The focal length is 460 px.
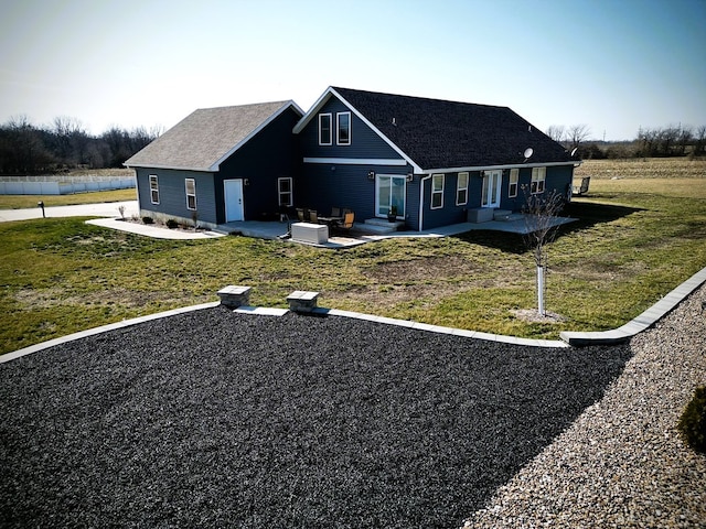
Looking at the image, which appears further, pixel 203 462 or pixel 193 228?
pixel 193 228

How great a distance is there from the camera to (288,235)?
1886cm

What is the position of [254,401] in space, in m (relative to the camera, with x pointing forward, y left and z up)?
(6.34, 1.37, -1.91)

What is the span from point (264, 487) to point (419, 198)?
1629cm

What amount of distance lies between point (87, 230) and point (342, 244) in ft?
37.8

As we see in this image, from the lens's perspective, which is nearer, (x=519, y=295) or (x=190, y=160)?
(x=519, y=295)

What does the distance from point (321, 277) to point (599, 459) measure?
30.0ft

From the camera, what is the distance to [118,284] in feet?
41.2

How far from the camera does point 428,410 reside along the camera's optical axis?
6078 millimetres

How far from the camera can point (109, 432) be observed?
570 cm

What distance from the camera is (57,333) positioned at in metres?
8.96

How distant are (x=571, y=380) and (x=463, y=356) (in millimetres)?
1632

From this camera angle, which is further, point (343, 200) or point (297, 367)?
point (343, 200)

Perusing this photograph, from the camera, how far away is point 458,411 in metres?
6.05

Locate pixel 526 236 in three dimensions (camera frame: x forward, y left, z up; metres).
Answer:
(19.16, -7.28, 1.18)

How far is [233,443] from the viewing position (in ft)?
17.9

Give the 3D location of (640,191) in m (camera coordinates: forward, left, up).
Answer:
(38.53, -24.23, 6.19)

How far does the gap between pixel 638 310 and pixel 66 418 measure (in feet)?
34.7

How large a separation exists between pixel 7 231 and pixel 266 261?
42.5ft

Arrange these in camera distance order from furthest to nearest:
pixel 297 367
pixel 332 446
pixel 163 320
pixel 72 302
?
pixel 72 302 > pixel 163 320 > pixel 297 367 > pixel 332 446

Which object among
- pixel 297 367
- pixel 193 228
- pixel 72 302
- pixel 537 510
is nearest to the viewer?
pixel 537 510

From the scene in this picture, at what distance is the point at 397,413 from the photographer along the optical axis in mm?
6020

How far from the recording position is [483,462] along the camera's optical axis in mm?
5086
